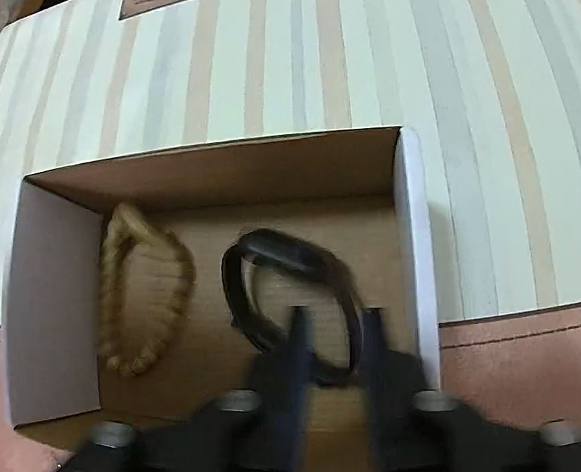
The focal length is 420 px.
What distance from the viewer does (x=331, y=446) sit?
0.536 feet

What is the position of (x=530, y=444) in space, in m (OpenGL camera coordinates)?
(0.045, -0.041, -0.063)

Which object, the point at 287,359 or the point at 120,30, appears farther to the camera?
the point at 120,30

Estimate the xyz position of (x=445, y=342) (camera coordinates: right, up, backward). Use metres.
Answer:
(0.071, -0.051, -0.181)

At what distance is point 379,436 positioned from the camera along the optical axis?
7.5 centimetres

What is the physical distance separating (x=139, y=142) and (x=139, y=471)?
0.213 meters

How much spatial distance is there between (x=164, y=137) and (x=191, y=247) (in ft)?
0.239

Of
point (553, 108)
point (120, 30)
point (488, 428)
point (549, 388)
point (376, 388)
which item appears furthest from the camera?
point (120, 30)

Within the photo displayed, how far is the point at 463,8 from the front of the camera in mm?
215

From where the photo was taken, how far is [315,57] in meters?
0.228

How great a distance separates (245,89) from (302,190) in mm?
83

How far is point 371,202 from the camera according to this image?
0.199 meters

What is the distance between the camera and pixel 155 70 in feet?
0.831

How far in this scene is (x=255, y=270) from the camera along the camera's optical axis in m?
0.207

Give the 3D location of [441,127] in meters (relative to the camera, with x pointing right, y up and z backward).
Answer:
(0.078, 0.057, -0.203)

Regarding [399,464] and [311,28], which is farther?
[311,28]

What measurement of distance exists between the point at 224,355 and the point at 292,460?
0.136 m

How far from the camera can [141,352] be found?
0.210 m

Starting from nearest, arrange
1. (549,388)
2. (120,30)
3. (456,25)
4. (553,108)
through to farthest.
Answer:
1. (549,388)
2. (553,108)
3. (456,25)
4. (120,30)

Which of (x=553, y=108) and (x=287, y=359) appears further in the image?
(x=553, y=108)

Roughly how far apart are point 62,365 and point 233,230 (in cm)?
11.6

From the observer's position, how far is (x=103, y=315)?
8.46 inches

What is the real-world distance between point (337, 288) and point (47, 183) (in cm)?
14.7
